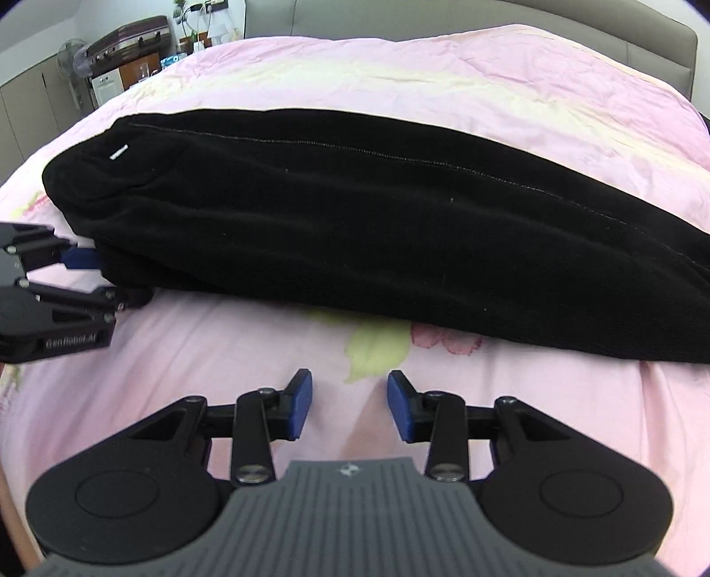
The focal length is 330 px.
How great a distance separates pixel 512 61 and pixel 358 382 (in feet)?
2.787

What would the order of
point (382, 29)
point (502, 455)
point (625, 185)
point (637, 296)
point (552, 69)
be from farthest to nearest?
point (382, 29) > point (552, 69) > point (625, 185) > point (637, 296) > point (502, 455)

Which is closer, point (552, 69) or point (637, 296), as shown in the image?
point (637, 296)

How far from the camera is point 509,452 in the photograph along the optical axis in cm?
6.4

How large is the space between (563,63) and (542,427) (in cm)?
92.2

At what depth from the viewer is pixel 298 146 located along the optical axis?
286mm

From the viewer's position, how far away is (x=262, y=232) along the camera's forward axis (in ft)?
0.613

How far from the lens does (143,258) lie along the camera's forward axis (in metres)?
0.183

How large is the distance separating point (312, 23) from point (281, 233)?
4.217 ft

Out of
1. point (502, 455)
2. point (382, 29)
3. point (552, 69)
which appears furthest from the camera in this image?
point (382, 29)

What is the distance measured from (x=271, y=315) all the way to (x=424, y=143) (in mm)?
216

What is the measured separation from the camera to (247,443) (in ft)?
0.219

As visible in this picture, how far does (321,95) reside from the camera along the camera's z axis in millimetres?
447

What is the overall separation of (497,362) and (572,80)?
2.582 ft

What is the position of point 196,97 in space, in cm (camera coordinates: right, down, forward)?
(-30.7, -39.7, 52.8)

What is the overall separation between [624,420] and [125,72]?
7.470 ft

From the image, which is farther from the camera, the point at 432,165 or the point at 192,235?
the point at 432,165

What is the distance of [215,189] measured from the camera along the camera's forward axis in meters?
0.247

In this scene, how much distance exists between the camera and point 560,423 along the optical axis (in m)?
0.070

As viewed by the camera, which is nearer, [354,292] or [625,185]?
[354,292]

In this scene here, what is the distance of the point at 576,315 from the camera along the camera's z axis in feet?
0.526

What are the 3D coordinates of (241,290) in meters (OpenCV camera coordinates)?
(-0.060, -0.003, 0.176)

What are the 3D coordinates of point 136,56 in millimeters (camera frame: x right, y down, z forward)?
(-1250, -1400, 1253)
